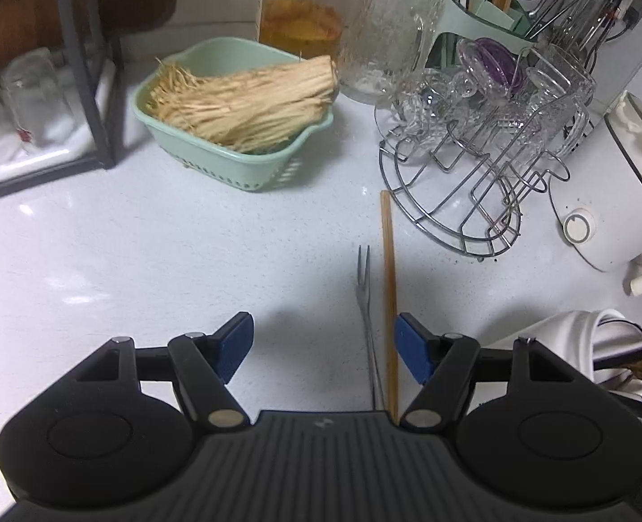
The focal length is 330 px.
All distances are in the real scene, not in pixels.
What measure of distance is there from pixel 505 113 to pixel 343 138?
160 mm

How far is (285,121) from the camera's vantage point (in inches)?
8.48

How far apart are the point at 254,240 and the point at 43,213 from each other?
18.3 cm

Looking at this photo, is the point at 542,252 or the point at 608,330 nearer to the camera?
the point at 608,330

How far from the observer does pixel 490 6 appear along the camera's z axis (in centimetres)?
26.6

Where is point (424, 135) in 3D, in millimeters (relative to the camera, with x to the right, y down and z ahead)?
(84, -100, 250)

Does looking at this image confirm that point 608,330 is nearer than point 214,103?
Yes

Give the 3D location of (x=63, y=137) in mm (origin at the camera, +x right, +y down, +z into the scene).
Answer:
(-228, -104, 217)

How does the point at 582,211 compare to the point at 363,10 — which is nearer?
the point at 363,10

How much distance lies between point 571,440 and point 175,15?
42.9cm

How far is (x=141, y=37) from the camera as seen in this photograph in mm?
276

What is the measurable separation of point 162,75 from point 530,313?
1.238 feet

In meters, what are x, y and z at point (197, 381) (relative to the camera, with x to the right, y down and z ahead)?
(-0.028, 0.027, 0.069)

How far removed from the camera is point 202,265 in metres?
0.221

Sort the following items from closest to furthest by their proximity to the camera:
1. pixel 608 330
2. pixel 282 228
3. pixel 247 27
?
pixel 608 330, pixel 282 228, pixel 247 27

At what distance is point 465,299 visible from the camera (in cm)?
25.7

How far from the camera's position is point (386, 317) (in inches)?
9.26

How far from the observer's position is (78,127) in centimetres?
23.0

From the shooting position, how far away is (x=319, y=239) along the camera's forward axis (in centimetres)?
25.1

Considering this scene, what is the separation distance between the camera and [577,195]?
0.998 feet

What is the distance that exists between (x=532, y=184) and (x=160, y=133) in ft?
1.341

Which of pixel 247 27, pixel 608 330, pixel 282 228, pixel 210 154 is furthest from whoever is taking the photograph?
pixel 247 27

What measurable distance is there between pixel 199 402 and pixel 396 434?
0.039 meters
